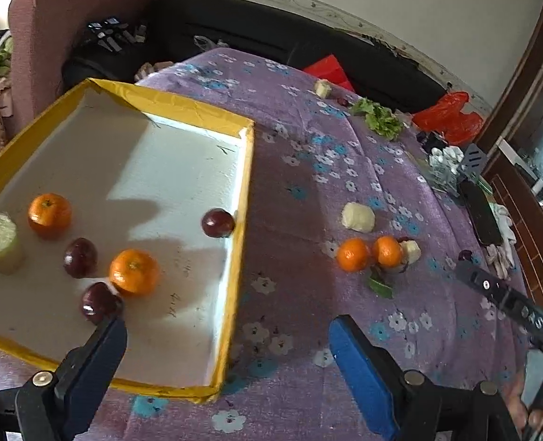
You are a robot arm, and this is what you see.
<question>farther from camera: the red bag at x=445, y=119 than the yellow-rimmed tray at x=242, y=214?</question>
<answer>yes</answer>
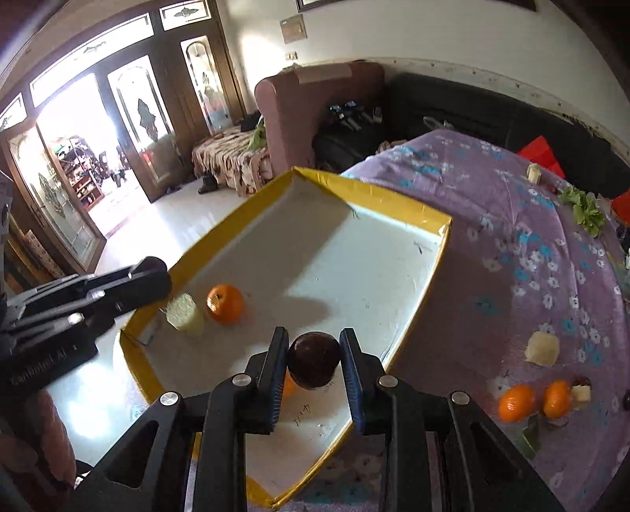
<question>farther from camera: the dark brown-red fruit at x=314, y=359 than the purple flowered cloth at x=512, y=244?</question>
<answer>no</answer>
